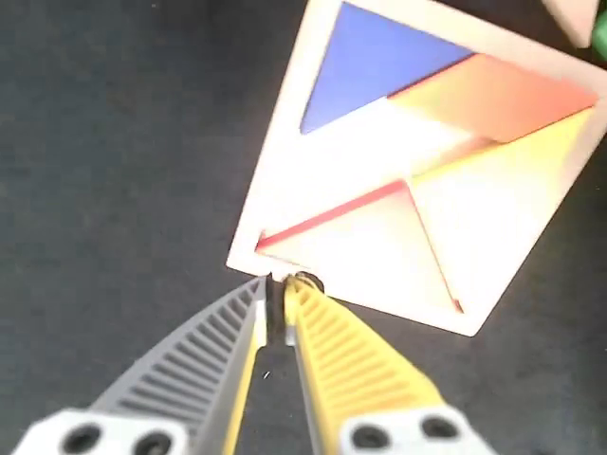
The range from the camera to the surface at column 456, row 18 is 14.3 centimetres.
With the surface at column 246, row 144 set to zero depth, the surface at column 509, row 431 sits at 6.4 centimetres.
The surface at column 218, row 32 has a depth from the camera of 15.1 centimetres.
